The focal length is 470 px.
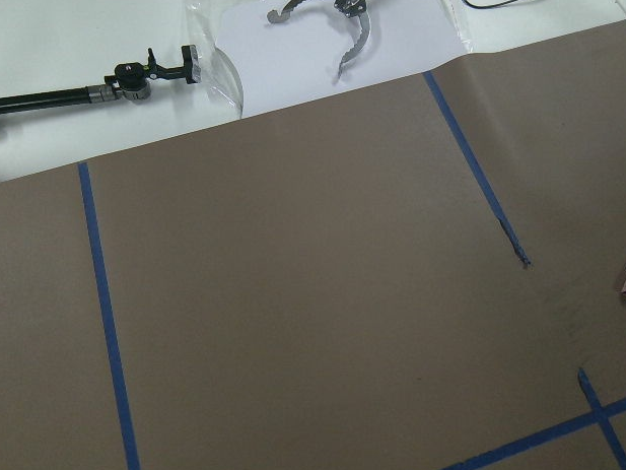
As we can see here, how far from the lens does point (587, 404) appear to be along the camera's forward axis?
422 mm

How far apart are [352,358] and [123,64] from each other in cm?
48.5

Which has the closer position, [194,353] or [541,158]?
[194,353]

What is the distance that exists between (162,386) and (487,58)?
0.51 metres

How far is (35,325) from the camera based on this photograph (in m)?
0.44

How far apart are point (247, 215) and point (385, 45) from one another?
375mm

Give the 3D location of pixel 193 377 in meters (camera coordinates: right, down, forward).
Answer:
(-0.109, 0.129, 0.429)

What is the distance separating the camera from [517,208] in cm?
49.5

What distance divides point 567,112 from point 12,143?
0.70 metres

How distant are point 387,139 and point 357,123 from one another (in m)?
0.04

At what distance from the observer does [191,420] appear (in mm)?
415

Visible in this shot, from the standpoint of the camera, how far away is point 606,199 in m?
0.50

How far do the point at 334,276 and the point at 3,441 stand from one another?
327 mm

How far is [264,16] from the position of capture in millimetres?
714

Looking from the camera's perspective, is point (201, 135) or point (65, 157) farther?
point (65, 157)

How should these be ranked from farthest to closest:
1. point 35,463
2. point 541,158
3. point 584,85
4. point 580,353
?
point 584,85 > point 541,158 > point 580,353 > point 35,463

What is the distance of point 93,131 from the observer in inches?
25.05

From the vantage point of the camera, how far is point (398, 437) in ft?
1.35

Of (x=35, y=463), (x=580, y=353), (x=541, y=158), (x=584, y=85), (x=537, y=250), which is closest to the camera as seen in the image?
(x=35, y=463)

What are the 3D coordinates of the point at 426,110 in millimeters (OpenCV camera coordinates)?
(130, -143, 541)

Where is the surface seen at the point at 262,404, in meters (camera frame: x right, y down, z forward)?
(-0.045, 0.152, 0.420)

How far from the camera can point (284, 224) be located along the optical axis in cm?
48.6
